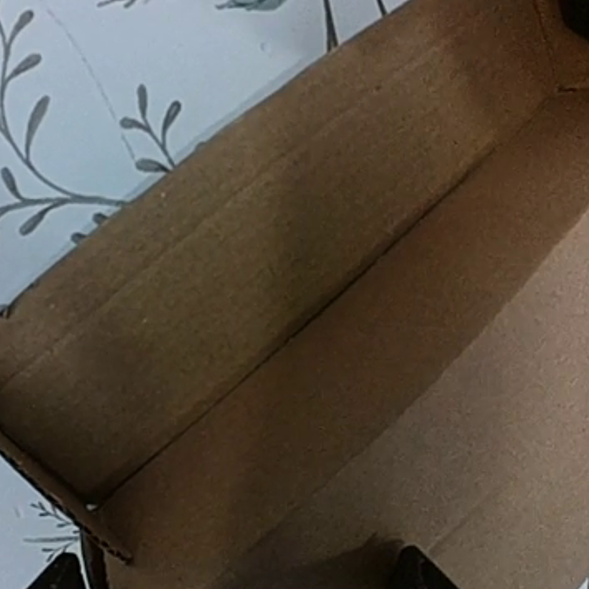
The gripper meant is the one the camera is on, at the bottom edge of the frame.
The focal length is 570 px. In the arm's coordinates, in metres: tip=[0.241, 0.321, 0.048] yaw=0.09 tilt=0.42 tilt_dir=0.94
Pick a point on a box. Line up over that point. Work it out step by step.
Box: pixel (432, 307)
Where the gripper would land: (236, 580)
Error right in the picture ~ 0.042 m
Error up in the picture ~ 0.046 m
Picture right, in the arm's axes = (cos(yaw), sin(yaw)) = (cos(0.09), sin(0.09)) = (0.996, 0.090)
Picture up, in the arm's axes = (-sin(yaw), cos(yaw)) = (-0.090, 0.996)
Move = error right * picture right + error up * picture up = 0.042 * (0.996, 0.090) + 0.046 * (-0.090, 0.996) = (0.038, 0.050) m
Target = tip + move = (0.241, 0.321) + (0.038, 0.050) = (0.279, 0.371) m
Distance to move = sqrt(0.038**2 + 0.050**2) = 0.063 m
Already lined up (within 0.02 m)? 0.063 >= 0.02, so no
